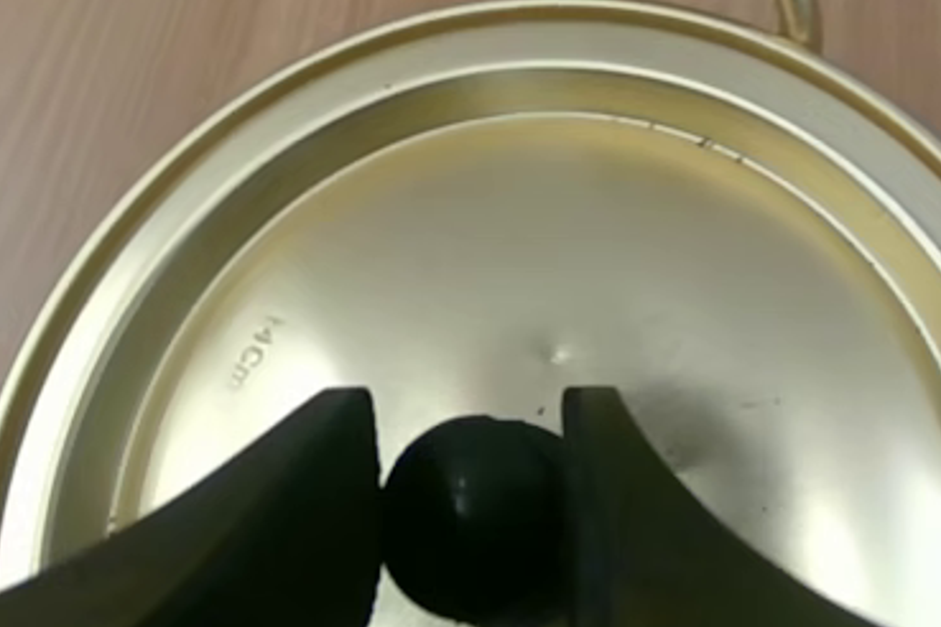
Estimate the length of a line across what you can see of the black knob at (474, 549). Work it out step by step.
Actual span ≈ 2.4 cm
Opposite edges: (474, 416), (474, 623)
Apparent span = 623 - 416 = 207 px
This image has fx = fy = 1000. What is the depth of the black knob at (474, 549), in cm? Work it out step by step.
Depth = focal length · actual span / apparent span = 1000 · 2.4 / 207 = 11.6 cm
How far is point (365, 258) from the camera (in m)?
0.16
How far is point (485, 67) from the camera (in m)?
0.17
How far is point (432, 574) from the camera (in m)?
0.12
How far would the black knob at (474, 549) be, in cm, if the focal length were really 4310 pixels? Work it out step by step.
Depth = focal length · actual span / apparent span = 4310 · 2.4 / 207 = 50.0 cm
